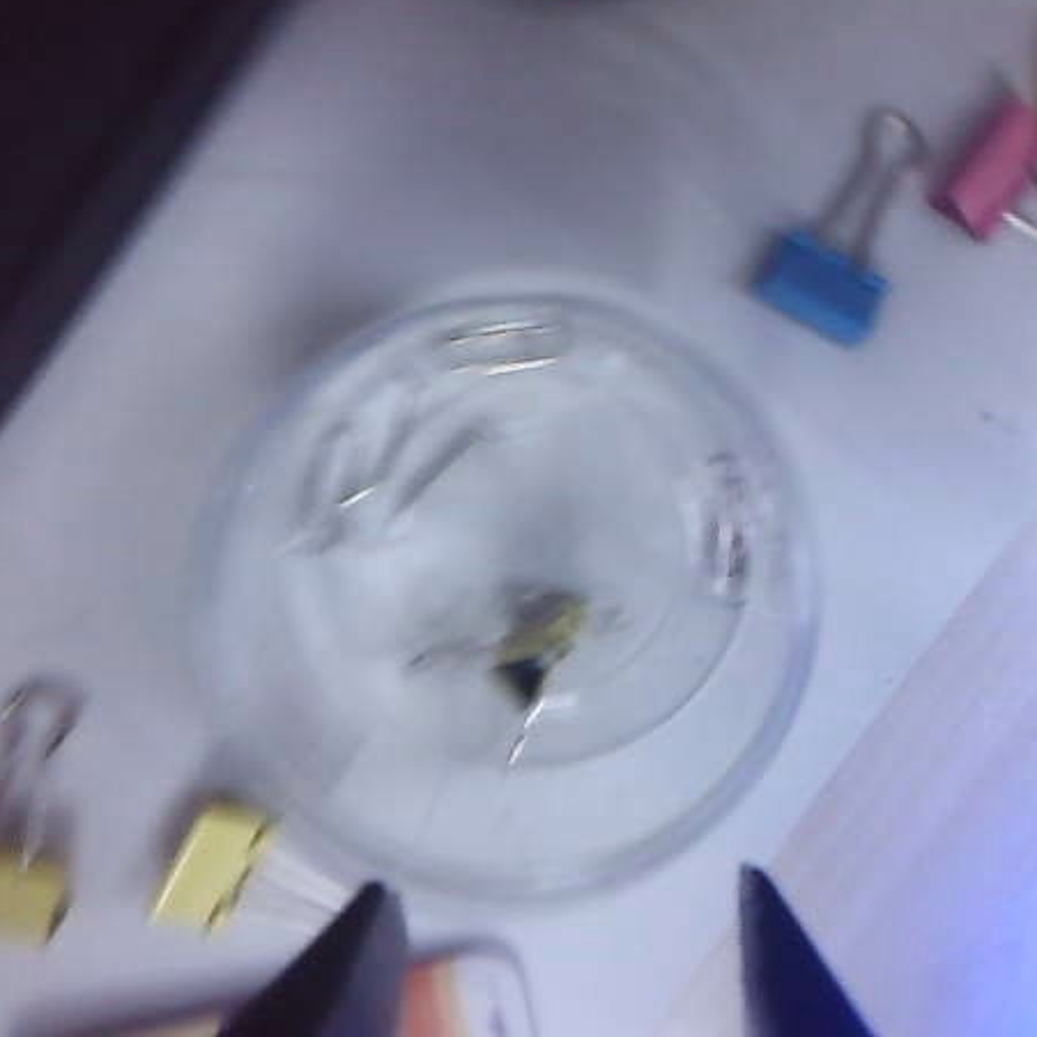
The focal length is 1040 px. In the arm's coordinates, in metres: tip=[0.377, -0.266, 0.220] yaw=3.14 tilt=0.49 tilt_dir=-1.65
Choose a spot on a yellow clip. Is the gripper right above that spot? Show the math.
Yellow clip: pixel (231, 835)
Where the gripper would land: (603, 649)
Error right in the picture ≈ -0.077 m
Error up in the picture ≈ -0.039 m
Picture right, in the arm's axes = (cos(yaw), sin(yaw)) = (cos(3.14), sin(3.14)) = (-1.000, 0.002)
Picture up, in the arm's axes = (-sin(yaw), cos(yaw)) = (-0.002, -1.000)
Move = error right × picture right + error up × picture up = -0.077 × (-1.000, 0.002) + (-0.039) × (-0.002, -1.000) = (0.077, 0.039) m
New position = tip + move = (0.377, -0.266) + (0.077, 0.039) = (0.454, -0.227) m
Length of the move = √(0.077² + 0.039²) = 0.086 m
Lined up (within 0.02 m)? 0.086 ≥ 0.02, so no
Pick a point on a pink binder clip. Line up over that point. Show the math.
Pink binder clip: pixel (1003, 162)
Where the gripper would land: (603, 649)
Error right in the picture ≈ 0.083 m
Error up in the picture ≈ 0.107 m
Picture right, in the arm's axes = (cos(yaw), sin(yaw)) = (cos(3.14), sin(3.14)) = (-1.000, 0.002)
Picture up, in the arm's axes = (-sin(yaw), cos(yaw)) = (-0.002, -1.000)
Move = error right × picture right + error up × picture up = 0.083 × (-1.000, 0.002) + 0.107 × (-0.002, -1.000) = (-0.083, -0.107) m
New position = tip + move = (0.377, -0.266) + (-0.083, -0.107) = (0.294, -0.373) m
Length of the move = √((-0.083)² + (-0.107)²) = 0.135 m
Already lined up (within 0.02 m)? 0.135 ≥ 0.02, so no
